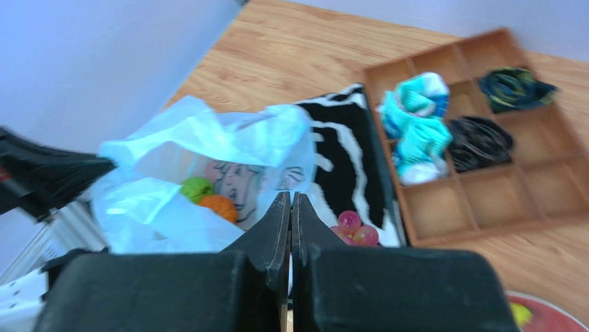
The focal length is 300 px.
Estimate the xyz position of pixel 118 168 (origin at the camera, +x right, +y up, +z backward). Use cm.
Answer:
(-22.3, -0.5, -38.0)

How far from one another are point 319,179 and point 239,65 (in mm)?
408

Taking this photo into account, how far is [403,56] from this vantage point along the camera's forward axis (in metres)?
0.620

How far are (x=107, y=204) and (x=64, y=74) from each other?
441 millimetres

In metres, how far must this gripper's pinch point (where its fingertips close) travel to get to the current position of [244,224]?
0.356

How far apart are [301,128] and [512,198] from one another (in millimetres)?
353

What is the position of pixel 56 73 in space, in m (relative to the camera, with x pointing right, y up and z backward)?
(-0.491, 0.193, -0.616)

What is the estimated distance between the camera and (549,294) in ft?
1.300

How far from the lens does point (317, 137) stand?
0.571 meters

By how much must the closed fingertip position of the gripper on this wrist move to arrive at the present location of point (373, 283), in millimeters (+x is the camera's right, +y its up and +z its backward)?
(10, 4, 118)

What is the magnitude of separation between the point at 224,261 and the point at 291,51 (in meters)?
0.747

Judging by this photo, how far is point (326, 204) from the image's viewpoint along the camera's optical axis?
50.5 centimetres

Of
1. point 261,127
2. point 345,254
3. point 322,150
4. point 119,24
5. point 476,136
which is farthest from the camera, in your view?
point 119,24

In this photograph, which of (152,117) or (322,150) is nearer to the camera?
(322,150)

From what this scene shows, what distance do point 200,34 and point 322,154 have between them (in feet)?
1.854

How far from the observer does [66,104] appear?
65.5 cm

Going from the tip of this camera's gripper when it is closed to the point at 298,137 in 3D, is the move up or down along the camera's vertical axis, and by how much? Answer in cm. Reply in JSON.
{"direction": "up", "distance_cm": 5.1}

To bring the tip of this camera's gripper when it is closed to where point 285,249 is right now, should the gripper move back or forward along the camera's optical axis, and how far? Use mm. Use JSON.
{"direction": "back", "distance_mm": 63}

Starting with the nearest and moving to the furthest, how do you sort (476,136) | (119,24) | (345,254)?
(345,254), (476,136), (119,24)

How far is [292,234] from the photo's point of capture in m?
0.094

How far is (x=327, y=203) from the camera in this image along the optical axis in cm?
50.6

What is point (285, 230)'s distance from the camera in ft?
0.310

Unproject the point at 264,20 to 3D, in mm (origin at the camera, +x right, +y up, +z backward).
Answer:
(-71, 393, -802)

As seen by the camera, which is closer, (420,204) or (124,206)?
(124,206)

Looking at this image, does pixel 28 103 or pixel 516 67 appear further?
pixel 28 103

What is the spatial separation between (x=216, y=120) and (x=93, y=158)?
0.544 feet

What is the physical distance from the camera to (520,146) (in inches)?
18.72
